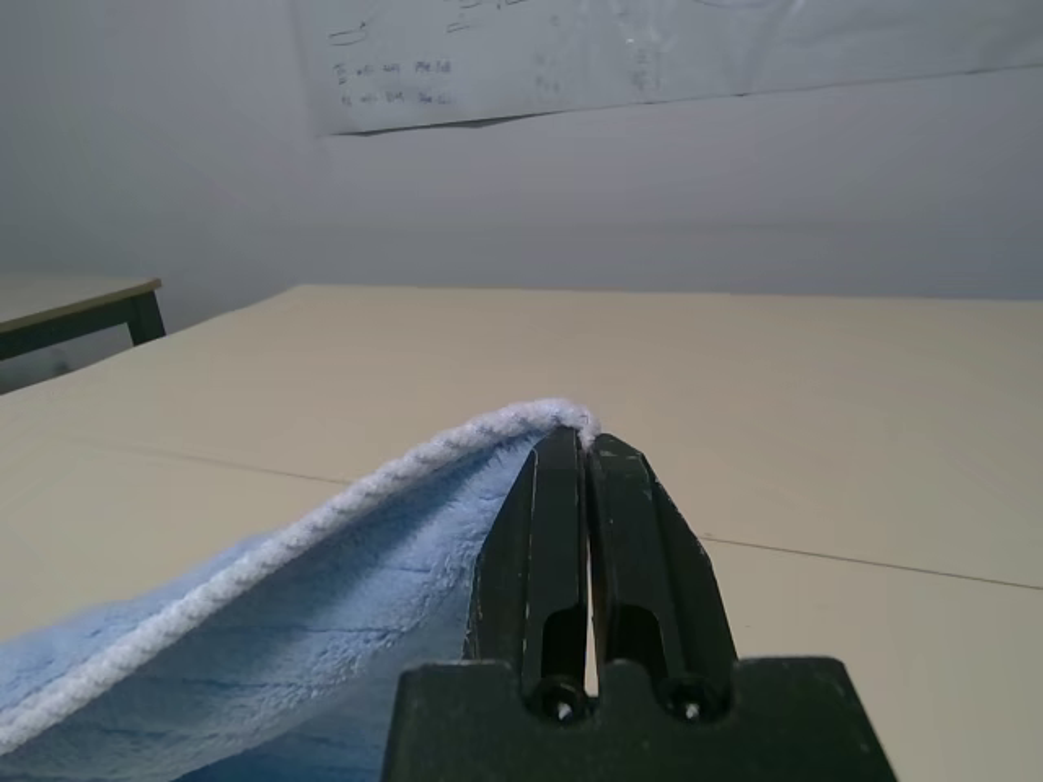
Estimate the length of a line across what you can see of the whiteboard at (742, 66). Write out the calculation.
Physical size ≈ 119.3 cm
Edges: (307, 66), (1024, 66)
Apparent size = 1024 - 307 = 717 px
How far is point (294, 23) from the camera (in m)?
1.23
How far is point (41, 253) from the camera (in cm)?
178.3
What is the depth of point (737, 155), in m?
1.05
